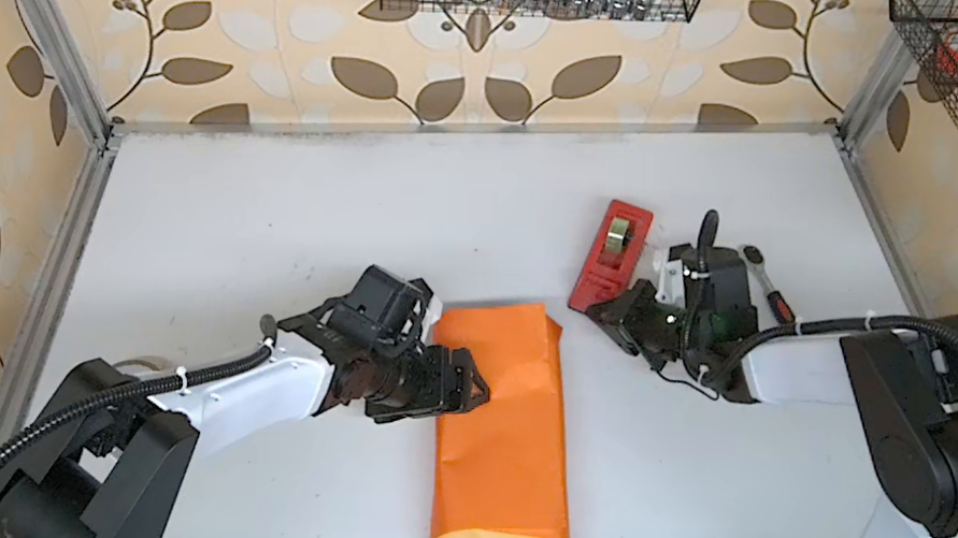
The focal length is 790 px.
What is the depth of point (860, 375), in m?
0.539
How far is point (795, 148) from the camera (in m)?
1.205
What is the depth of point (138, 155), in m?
1.221
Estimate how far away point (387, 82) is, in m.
1.197
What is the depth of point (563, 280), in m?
1.053
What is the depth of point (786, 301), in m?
1.020
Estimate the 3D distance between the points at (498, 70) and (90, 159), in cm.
66.1
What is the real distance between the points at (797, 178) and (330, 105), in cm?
70.8
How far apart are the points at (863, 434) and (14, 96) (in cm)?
104.0
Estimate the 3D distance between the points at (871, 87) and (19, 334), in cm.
126.2
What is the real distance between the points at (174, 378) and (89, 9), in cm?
77.2
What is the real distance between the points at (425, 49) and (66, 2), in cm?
50.3
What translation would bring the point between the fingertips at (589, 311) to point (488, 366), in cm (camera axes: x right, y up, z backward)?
-13.3, -5.0, 9.1
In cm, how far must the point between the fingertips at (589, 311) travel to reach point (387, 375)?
33.1
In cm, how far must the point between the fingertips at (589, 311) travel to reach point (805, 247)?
34.0
